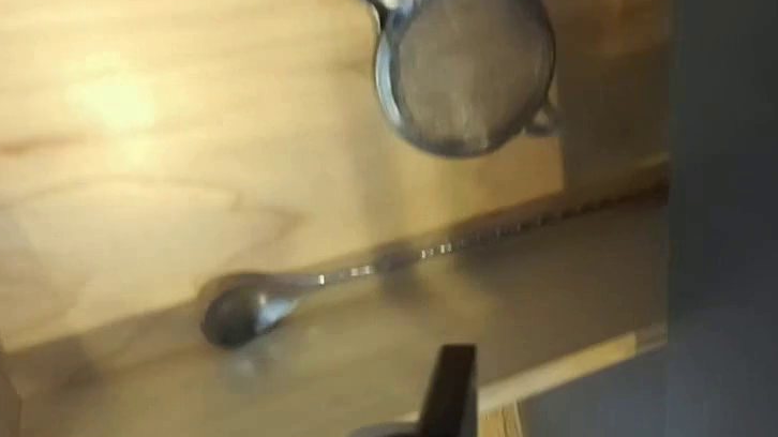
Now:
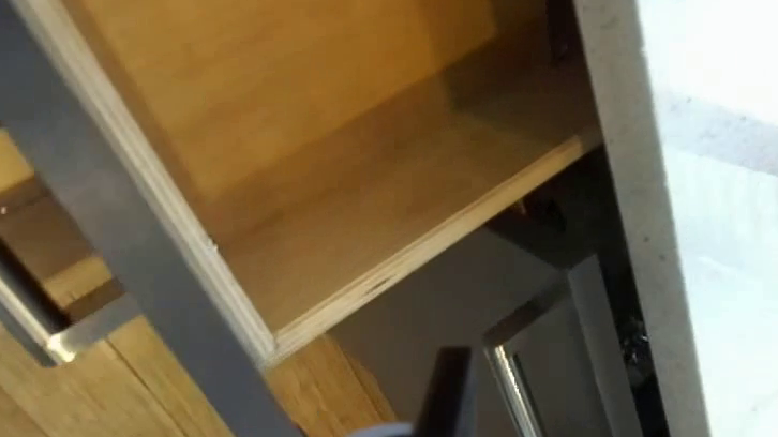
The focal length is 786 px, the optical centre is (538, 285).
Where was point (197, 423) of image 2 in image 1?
hidden
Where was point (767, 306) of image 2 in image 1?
out of view
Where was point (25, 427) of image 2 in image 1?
hidden
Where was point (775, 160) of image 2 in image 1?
out of view
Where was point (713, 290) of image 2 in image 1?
out of view
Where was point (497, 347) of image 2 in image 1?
out of view
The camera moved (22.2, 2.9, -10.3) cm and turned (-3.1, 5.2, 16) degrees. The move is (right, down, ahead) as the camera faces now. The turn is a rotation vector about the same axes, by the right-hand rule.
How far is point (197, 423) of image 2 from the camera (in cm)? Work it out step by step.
Match in image 1: hidden, so can't triangulate
Depth by eye: about 136.0 cm
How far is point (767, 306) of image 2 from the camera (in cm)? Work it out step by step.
Match in image 1: out of view, so can't triangulate
Depth by eye: about 37.0 cm
